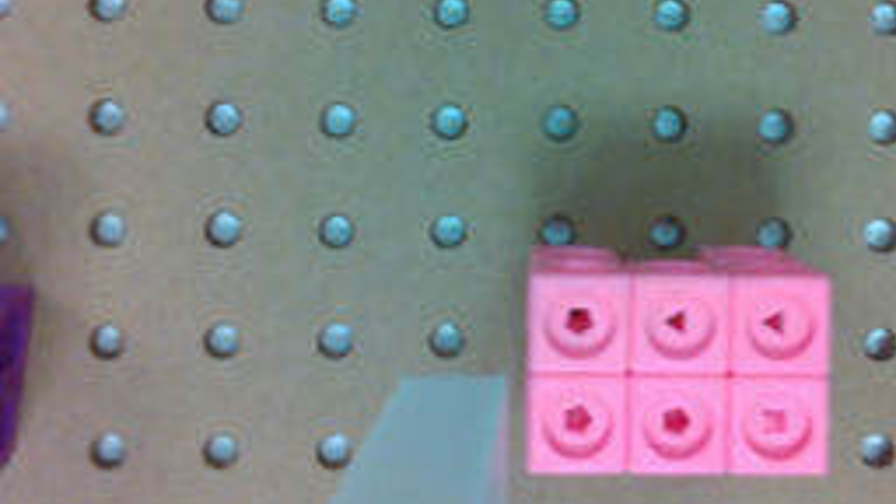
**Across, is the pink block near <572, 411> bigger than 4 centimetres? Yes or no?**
no

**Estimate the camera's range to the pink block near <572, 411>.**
~8.0 inches

